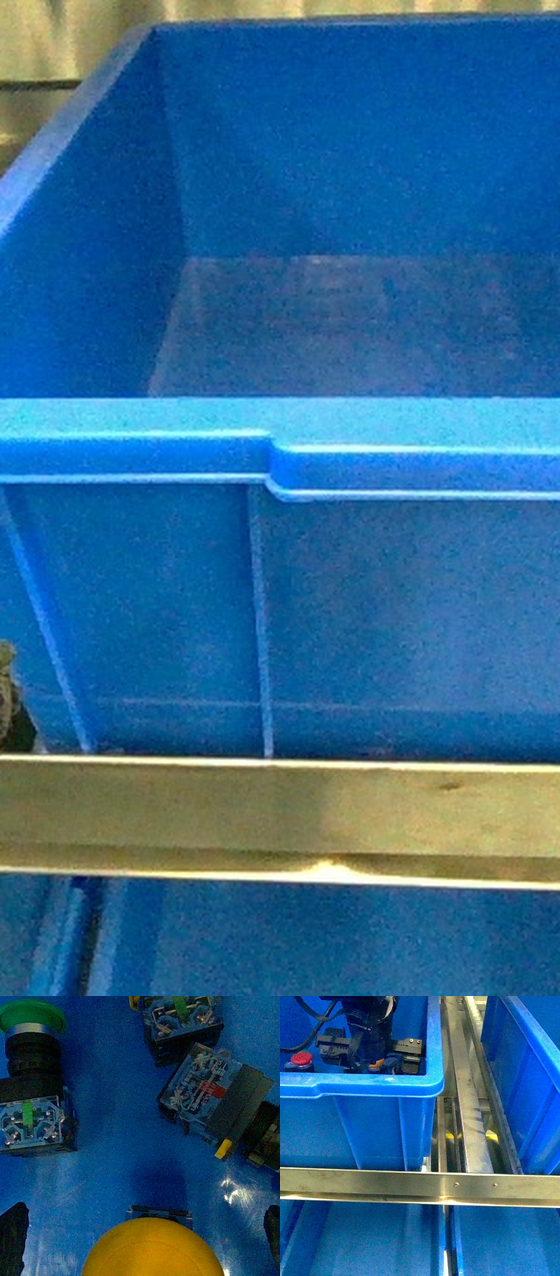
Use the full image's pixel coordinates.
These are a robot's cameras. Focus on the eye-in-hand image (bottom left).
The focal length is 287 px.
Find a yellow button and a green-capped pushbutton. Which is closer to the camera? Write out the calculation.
Yellow button: pixel (154, 1273), depth ~ 7.1 cm
Green-capped pushbutton: pixel (31, 1019), depth ~ 14.6 cm
Compare the depths: 7.1 < 14.6
Closer to the camera: yellow button
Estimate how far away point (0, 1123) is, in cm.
13.8
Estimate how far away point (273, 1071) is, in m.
0.153
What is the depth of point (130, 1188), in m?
0.153
